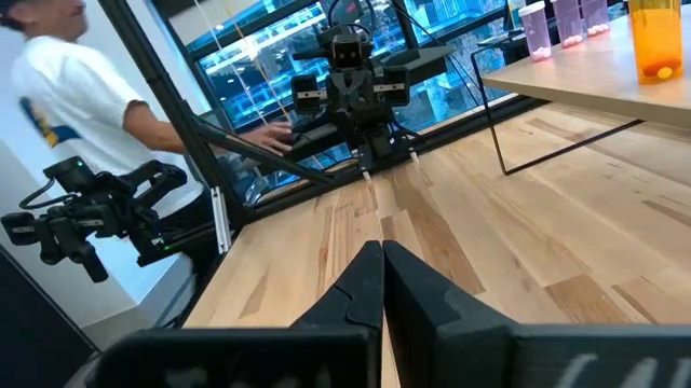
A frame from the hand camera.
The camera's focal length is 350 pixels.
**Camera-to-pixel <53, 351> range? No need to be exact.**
~83 inches

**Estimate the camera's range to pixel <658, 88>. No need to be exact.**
~9 inches

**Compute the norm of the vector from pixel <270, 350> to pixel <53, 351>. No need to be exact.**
~114 inches

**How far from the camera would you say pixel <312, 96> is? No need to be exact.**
~23 inches

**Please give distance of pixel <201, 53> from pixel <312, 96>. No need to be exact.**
~135 inches

